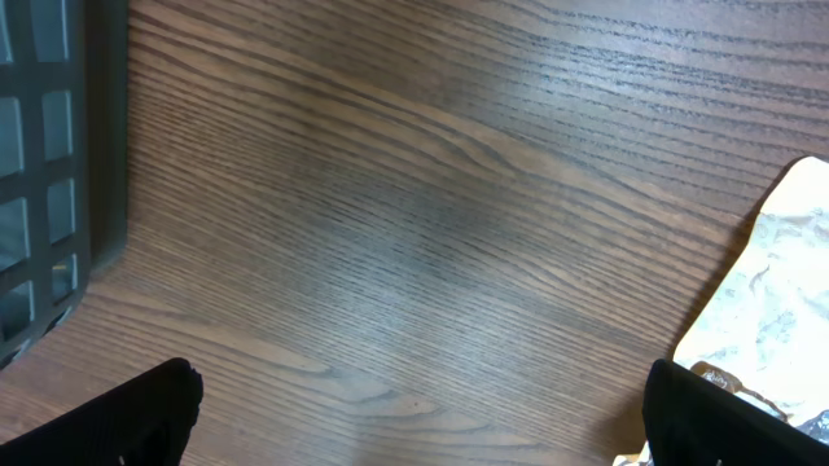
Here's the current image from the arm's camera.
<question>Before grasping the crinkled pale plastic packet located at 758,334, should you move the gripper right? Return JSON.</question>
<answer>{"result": true}</answer>
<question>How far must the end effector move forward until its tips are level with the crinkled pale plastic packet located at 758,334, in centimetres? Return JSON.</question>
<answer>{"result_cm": 8.2}</answer>
